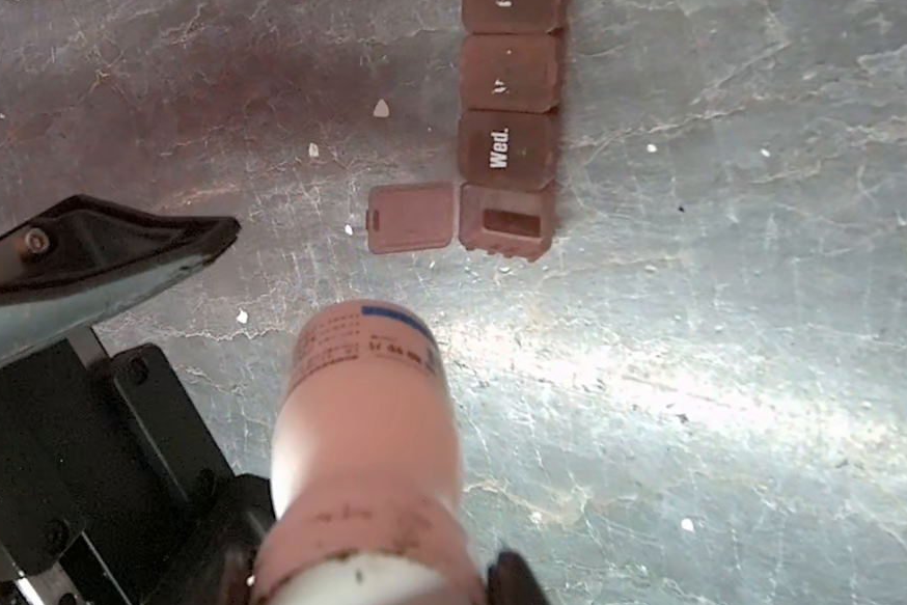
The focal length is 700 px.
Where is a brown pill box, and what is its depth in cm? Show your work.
Position in the image: (510, 145)
Edges: (458, 148), (559, 152)
Size in the image = sqrt((559 - 458)^2 + (152 - 148)^2) = 101 px
True size ≈ 4.1 cm
Distance = focal length * true size / size in the image = 700 * 4.1 / 101 = 28.4 cm
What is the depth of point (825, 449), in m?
0.258
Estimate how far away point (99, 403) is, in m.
0.206
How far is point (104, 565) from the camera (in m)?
0.198
